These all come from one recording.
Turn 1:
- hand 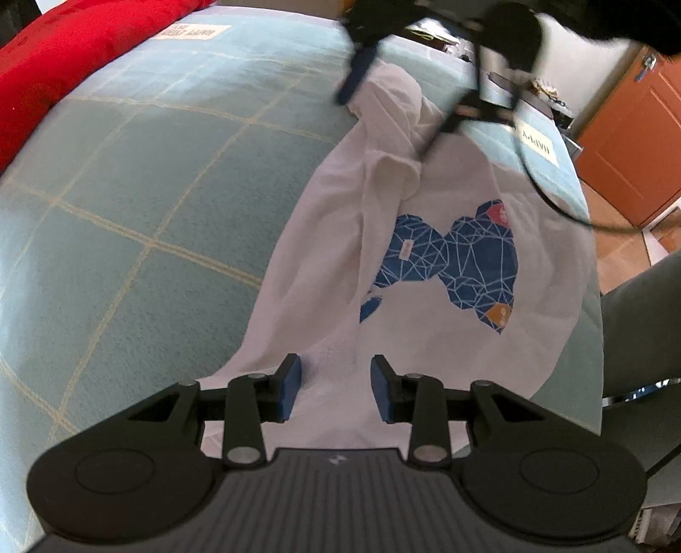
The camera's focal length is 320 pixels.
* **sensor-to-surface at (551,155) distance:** 0.412 m
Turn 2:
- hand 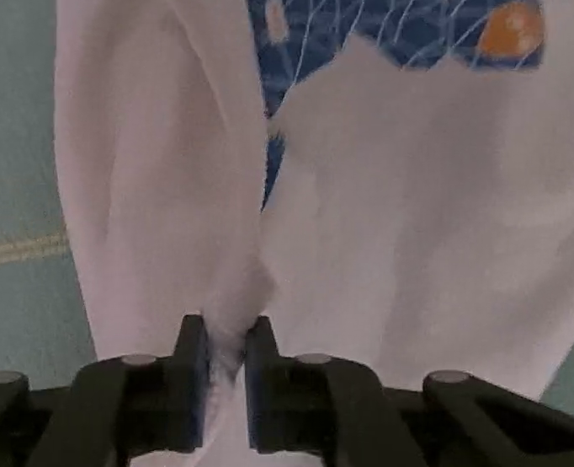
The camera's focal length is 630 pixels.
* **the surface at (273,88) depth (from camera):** 0.222 m
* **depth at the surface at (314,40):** 0.224 m
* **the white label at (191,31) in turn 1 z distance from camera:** 0.399 m
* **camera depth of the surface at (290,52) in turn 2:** 0.224 m
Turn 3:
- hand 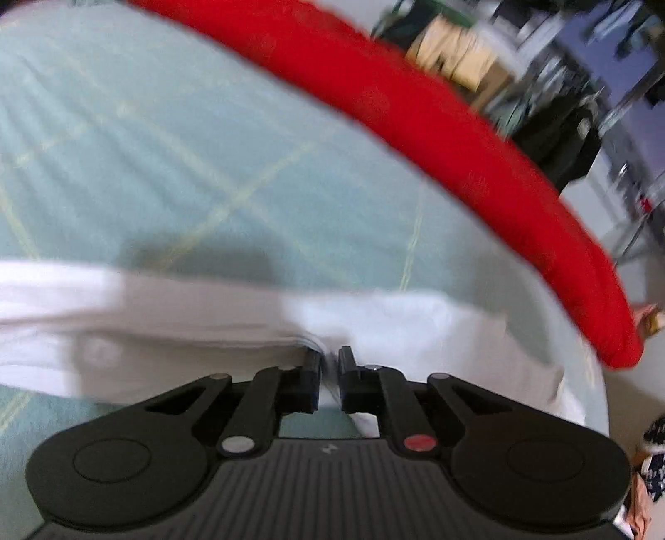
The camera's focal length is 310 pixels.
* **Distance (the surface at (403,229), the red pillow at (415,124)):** 0.221 m
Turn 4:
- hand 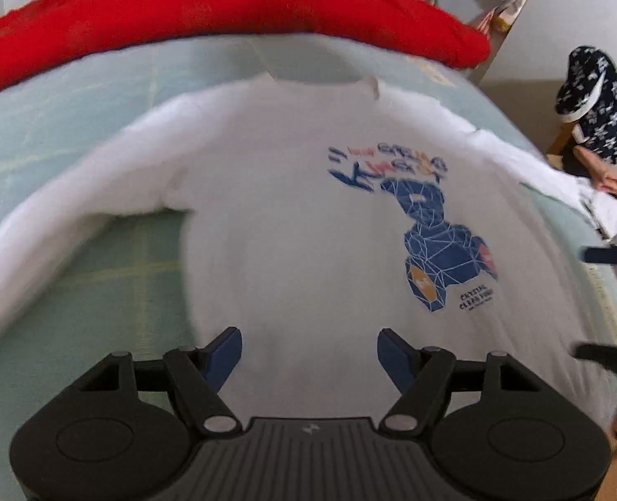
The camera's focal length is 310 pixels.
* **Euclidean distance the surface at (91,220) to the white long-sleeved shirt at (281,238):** 0.149 m
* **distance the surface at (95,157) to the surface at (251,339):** 0.219 m
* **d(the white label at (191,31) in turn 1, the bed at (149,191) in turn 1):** 0.438 m
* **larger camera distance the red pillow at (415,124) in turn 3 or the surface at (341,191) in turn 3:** the red pillow at (415,124) in turn 3
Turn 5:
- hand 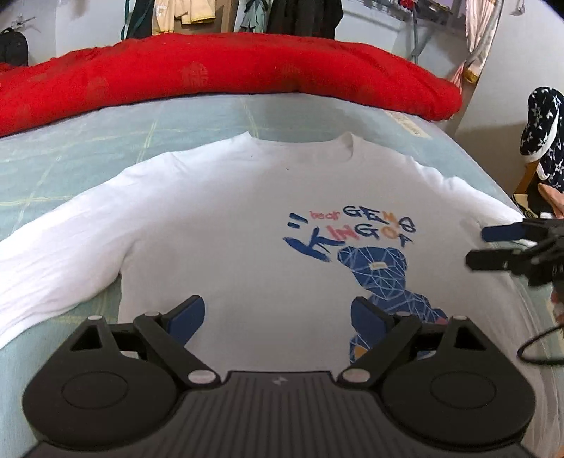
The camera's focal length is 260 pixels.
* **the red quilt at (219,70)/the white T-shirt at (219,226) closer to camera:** the white T-shirt
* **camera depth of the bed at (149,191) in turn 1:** 0.233 m
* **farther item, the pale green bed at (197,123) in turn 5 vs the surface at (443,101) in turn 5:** the surface at (443,101) in turn 5
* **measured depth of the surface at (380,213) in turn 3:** 0.341 m
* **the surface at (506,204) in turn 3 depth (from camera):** 0.486 m
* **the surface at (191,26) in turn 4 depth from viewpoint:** 0.408 m
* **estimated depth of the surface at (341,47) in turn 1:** 0.400 m
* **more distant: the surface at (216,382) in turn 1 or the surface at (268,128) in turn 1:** the surface at (268,128) in turn 1
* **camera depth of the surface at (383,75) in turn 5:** 0.570 m
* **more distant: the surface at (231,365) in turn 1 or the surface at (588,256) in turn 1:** the surface at (588,256) in turn 1
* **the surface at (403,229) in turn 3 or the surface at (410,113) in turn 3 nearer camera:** the surface at (403,229) in turn 3
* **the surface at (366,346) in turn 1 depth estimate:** 0.204 m
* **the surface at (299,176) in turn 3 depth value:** 0.299 m
